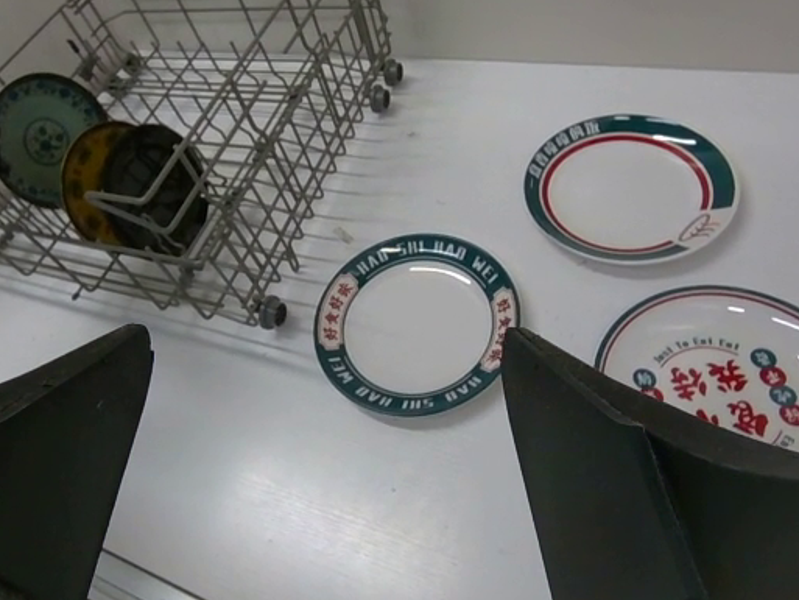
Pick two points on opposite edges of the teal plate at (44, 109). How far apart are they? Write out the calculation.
Physical size ≈ 14.0 cm
Edge pixels: (9, 187), (67, 78)
Size in the image = √((67 - 9)² + (187 - 78)²) = 123 px
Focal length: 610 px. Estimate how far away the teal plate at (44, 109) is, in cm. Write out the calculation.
Depth = focal length × physical size / size in the image = 610 × 14.0 / 123 = 69.4 cm
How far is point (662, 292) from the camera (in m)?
0.544
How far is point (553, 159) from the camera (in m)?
0.661
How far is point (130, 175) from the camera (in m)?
0.633
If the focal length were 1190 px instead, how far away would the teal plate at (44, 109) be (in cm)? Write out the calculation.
Depth = focal length × physical size / size in the image = 1190 × 14.0 / 123 = 135.4 cm
